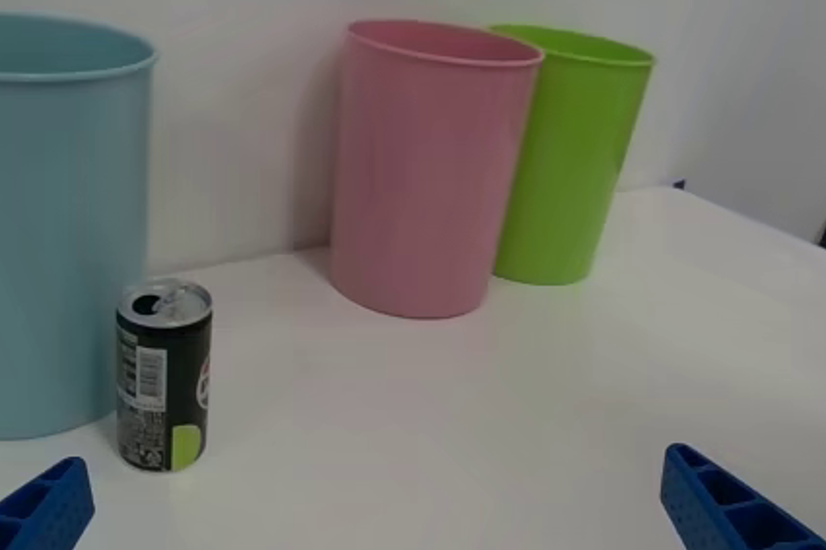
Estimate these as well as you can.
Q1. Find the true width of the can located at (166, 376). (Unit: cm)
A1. It's about 5.0 cm across.

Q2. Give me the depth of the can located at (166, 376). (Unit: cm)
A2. Maybe 41.5 cm.

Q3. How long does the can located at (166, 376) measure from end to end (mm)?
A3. About 111 mm.

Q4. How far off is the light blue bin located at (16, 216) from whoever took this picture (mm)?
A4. It's about 394 mm away.

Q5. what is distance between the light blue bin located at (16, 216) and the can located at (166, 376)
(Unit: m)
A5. About 0.114 m apart.

